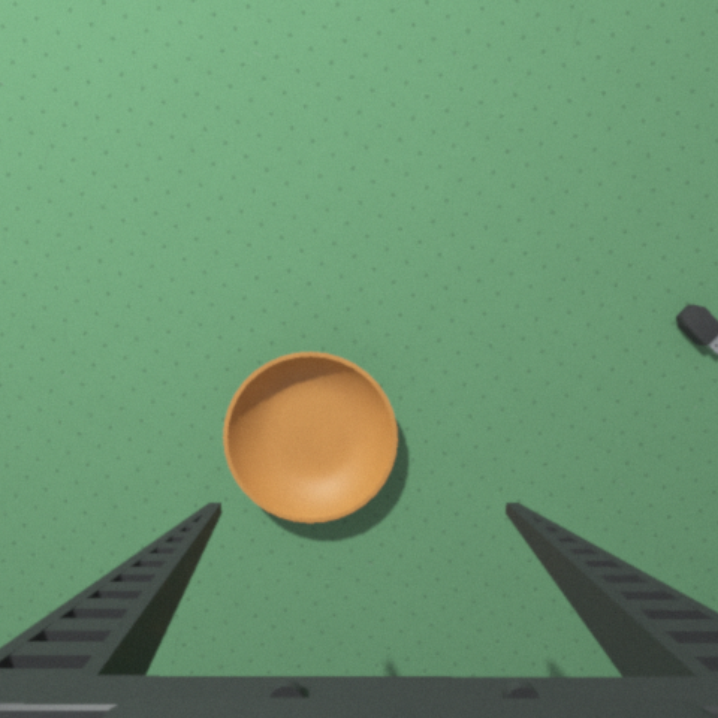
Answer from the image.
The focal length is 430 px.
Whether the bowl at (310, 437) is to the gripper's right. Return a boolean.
False
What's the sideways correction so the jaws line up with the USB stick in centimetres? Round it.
Right: 25cm.
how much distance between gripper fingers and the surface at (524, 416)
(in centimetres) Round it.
21cm.
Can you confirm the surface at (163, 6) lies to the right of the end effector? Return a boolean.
False
